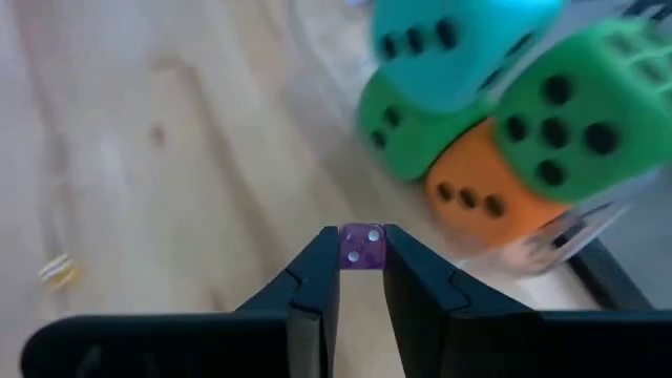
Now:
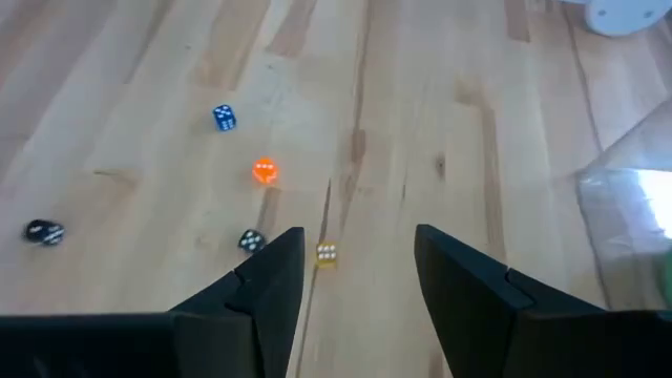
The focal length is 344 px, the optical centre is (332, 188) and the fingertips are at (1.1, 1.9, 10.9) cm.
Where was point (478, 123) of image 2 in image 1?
[183, 81]
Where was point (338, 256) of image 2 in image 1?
[78, 267]
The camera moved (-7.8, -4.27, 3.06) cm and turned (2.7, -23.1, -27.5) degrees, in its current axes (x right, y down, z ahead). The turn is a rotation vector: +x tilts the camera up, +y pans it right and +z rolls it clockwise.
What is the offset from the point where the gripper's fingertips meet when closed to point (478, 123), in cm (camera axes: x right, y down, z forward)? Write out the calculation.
Match in image 1: (183, 81)
Lens distortion: small
Without the rotation = (183, 81) rotated by (-2.7, 23.1, 27.5) degrees = (383, 83)
Parallax in x = 383 - 478 = -95 px
Pixels from centre = 383 - 332 = 51 px
Depth = (focal length · move right - pixels from centre · move ahead) / parallax = (344 · (-7.8) - 51 · 3.06) / (-95) = (-2683.2 - 156.06) / (-95) = -2839.26 / (-95) = 29.9 cm
Right of the camera = (x - centre x) · depth / focal length = (478 - 332) · 29.9 / 344 = 12.7 cm
Down from the camera = (y - centre y) · depth / focal length = (123 - 188) · 29.9 / 344 = -5.6 cm
Offset = (right, down, depth) - fingertips = (12.7, -5.6, 29.9) - (1.1, 1.9, 10.9) = (11.6, -7.5, 19.0) cm
Between the fingers? no
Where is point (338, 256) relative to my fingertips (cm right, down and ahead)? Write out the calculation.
Match in image 1: (78, 267)
Lens distortion: small
Without the rotation = (78, 267) rotated by (-2.7, 23.1, 27.5) degrees = (237, 193)
Parallax in x = 237 - 338 = -101 px
Pixels from centre = 237 - 332 = -95 px
Depth = (focal length · move right - pixels from centre · move ahead) / parallax = (344 · (-7.8) - (-95) · 3.06) / (-101) = (-2683.2 - (-290.7)) / (-101) = -2392.5 / (-101) = 23.7 cm
Right of the camera = (x - centre x) · depth / focal length = (338 - 332) · 23.7 / 344 = 0.4 cm
Down from the camera = (y - centre y) · depth / focal length = (256 - 188) · 23.7 / 344 = 4.7 cm
Offset = (right, down, depth) - fingertips = (0.4, 4.7, 23.7) - (1.1, 1.9, 10.9) = (-0.7, 2.8, 12.8) cm
Between the fingers? no
